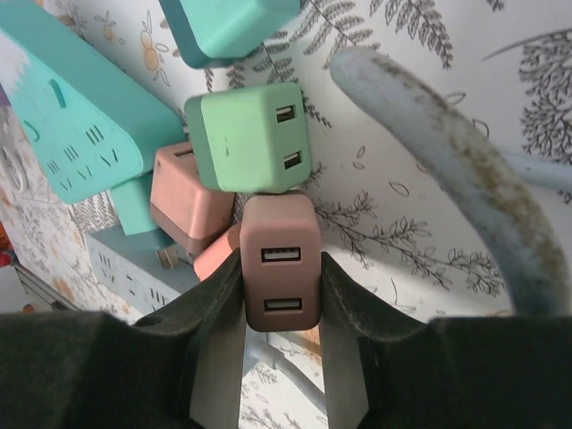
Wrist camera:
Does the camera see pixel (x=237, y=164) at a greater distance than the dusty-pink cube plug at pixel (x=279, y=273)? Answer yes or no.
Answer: Yes
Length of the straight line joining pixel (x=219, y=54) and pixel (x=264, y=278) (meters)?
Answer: 0.083 m
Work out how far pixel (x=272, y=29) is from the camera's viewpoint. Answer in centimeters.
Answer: 12.6 cm
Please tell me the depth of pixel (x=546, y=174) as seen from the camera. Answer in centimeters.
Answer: 10.0 cm
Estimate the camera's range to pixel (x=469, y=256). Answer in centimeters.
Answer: 12.2 cm
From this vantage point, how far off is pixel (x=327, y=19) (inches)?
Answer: 4.8 in
